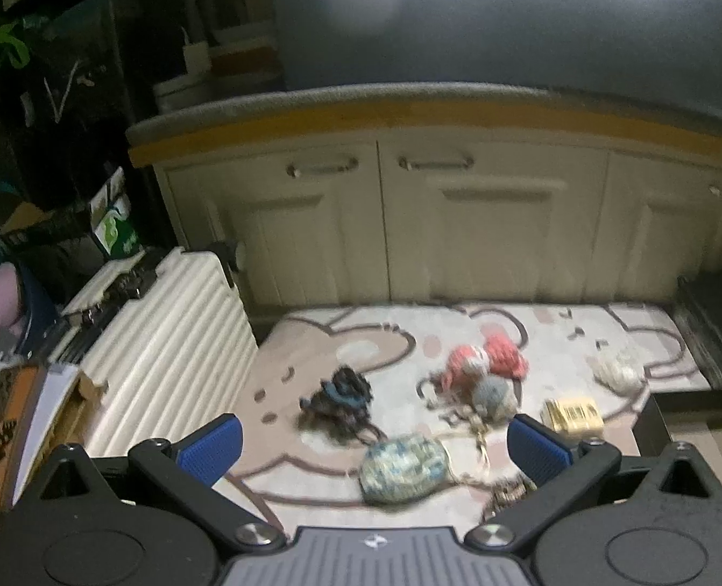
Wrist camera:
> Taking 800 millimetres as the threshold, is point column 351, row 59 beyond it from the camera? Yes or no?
No.
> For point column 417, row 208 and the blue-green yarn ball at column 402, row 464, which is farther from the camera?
point column 417, row 208
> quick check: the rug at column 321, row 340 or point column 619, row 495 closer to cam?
point column 619, row 495
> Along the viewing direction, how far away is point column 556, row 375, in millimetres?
523
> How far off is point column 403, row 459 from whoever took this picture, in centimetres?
41.2
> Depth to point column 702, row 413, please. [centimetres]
39.1
